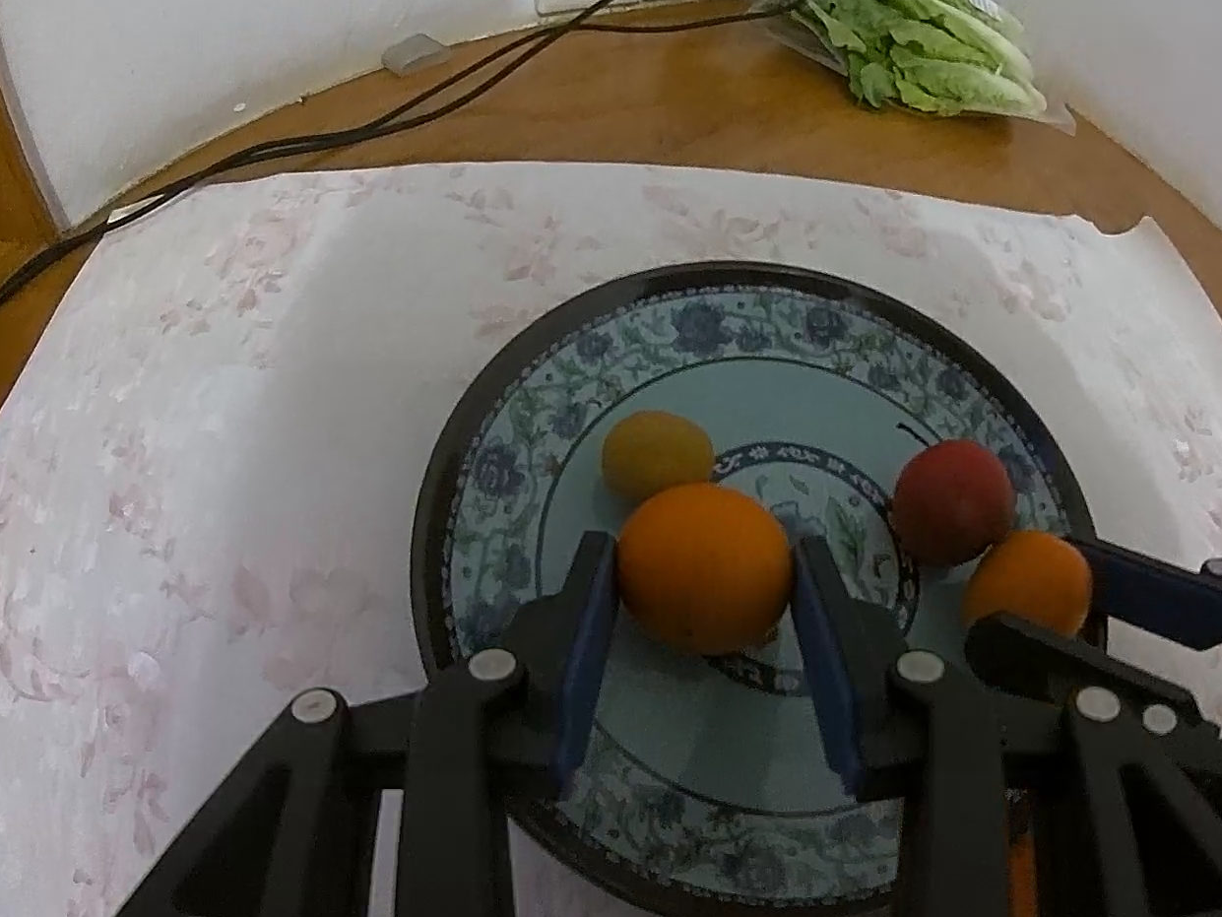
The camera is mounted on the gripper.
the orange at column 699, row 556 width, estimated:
0.03 metres.
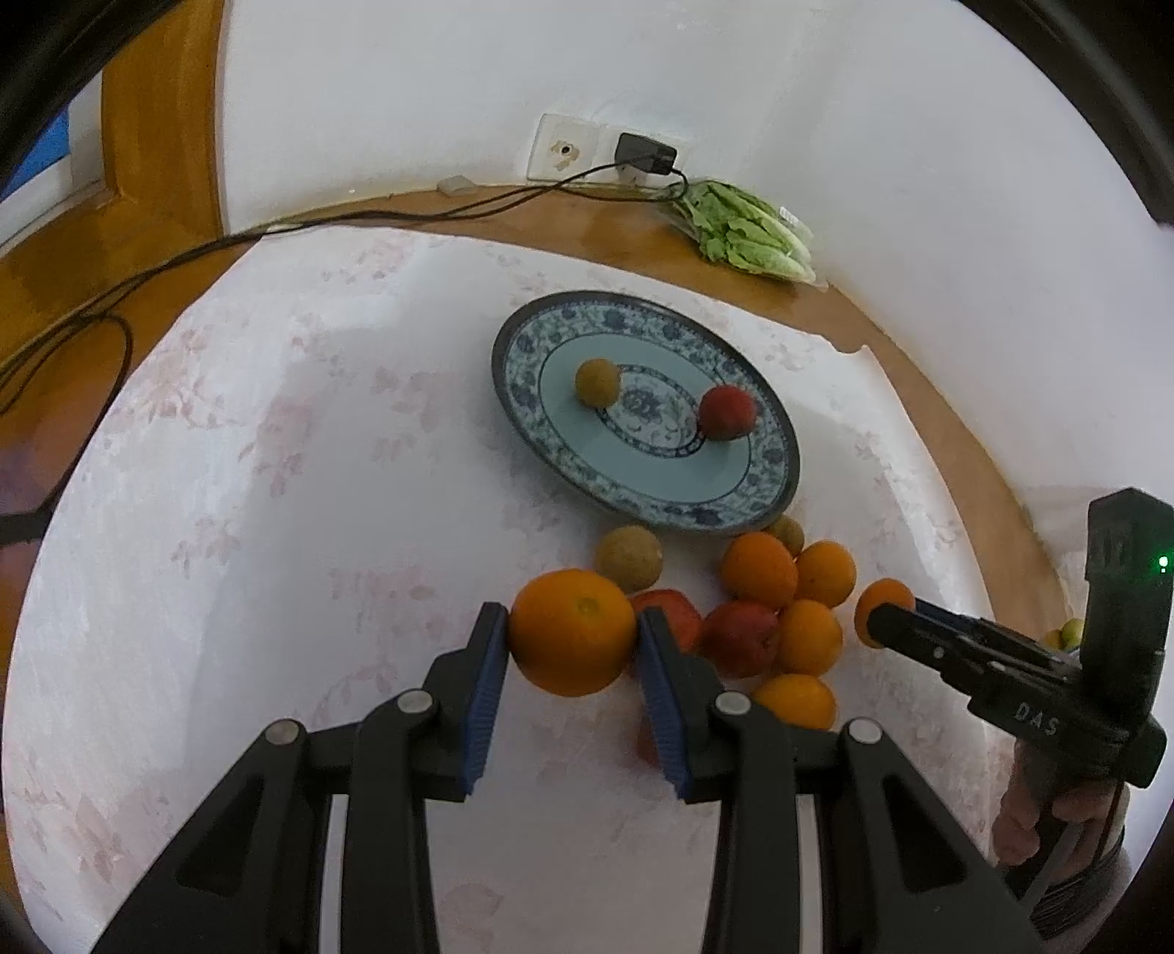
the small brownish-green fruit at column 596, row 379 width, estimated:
0.02 metres.
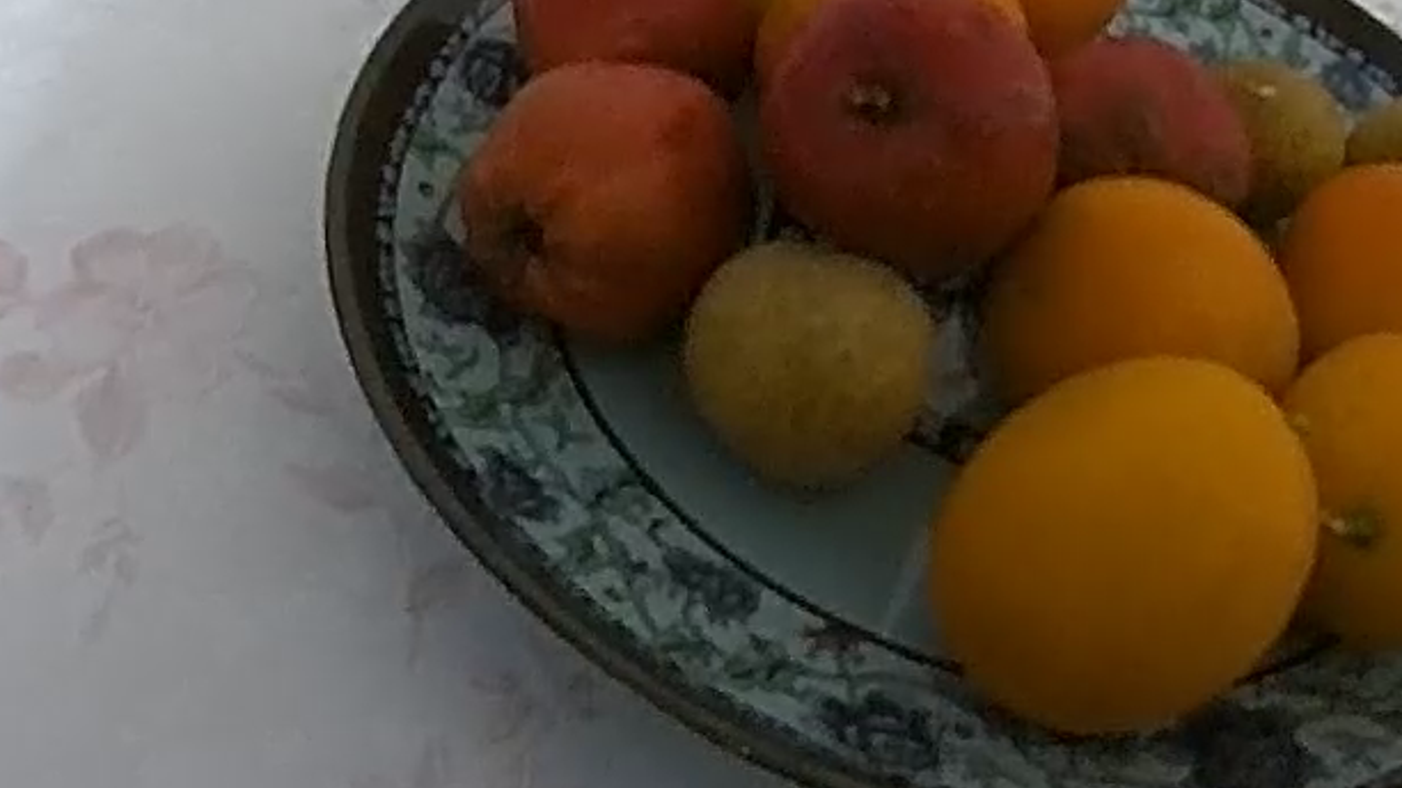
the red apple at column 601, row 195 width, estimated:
0.03 metres.
